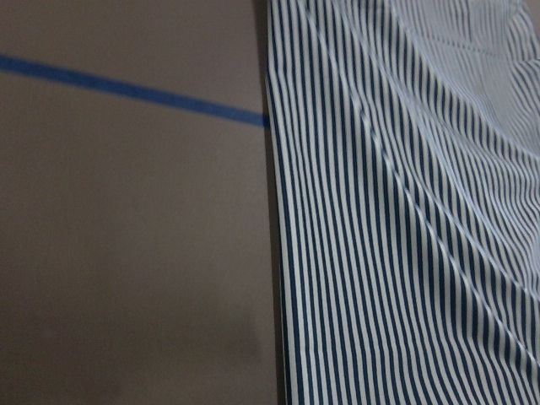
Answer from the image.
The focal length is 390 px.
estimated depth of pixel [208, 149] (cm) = 23.4
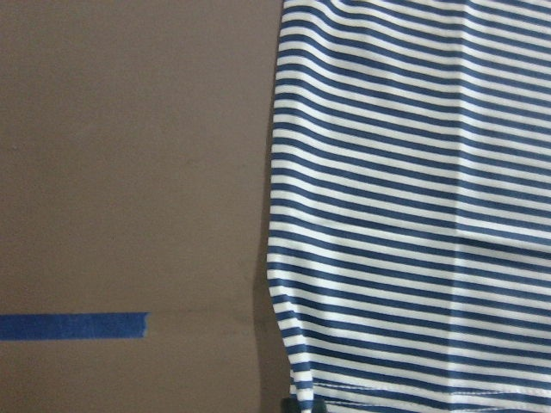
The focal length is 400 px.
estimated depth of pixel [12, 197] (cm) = 15.9
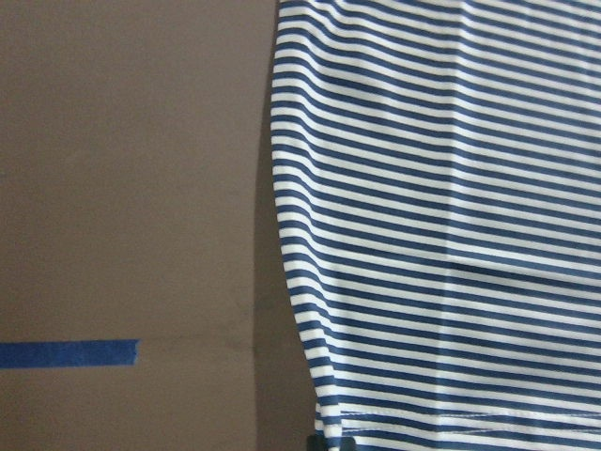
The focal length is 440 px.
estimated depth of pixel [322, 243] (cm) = 18.8
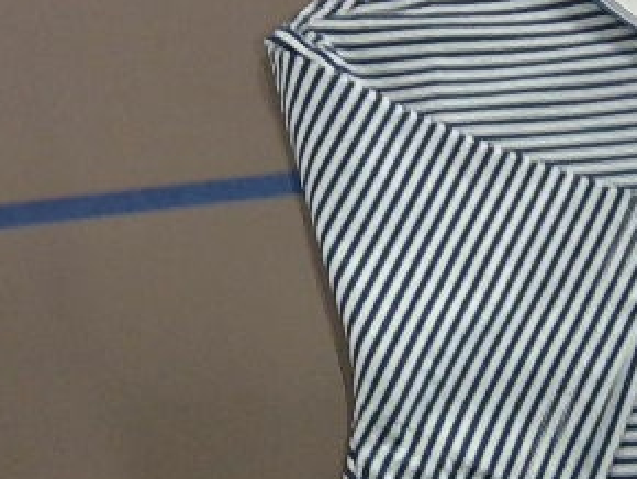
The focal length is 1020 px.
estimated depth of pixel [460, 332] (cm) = 39.2
